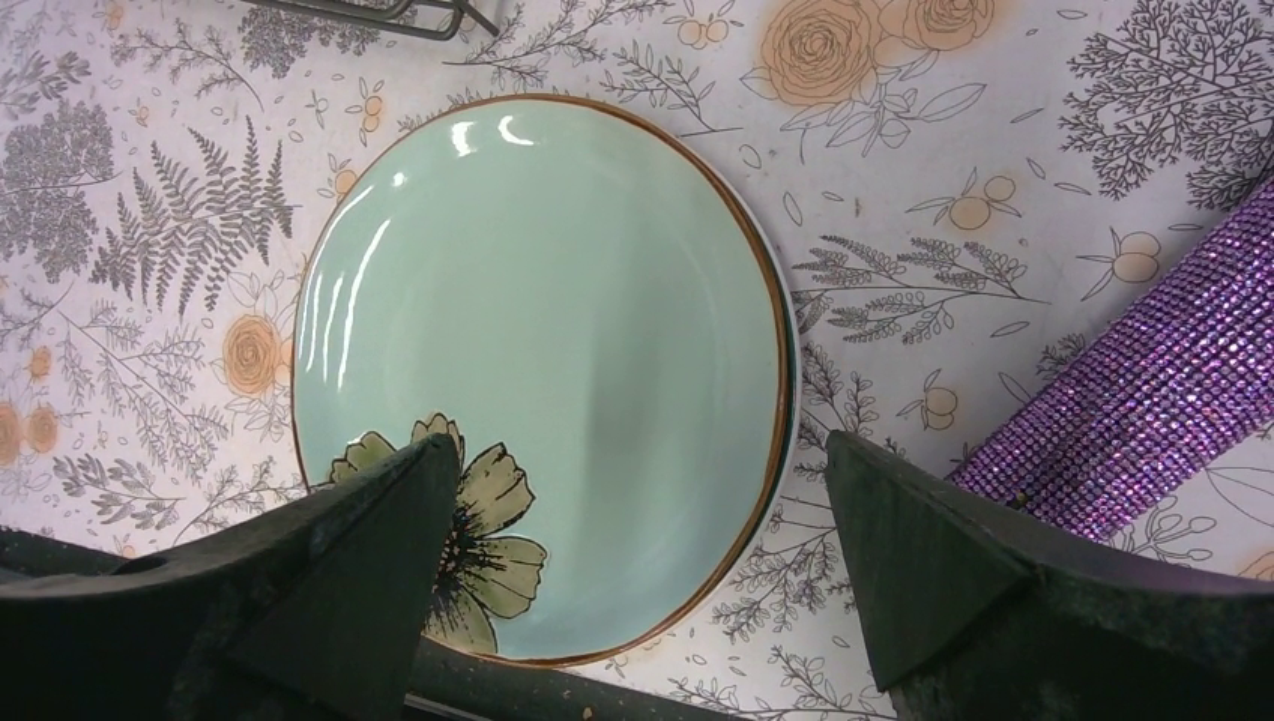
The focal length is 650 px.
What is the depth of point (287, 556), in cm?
8.1
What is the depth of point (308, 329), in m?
0.258
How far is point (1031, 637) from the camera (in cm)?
7.0
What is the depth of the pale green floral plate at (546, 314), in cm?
23.5
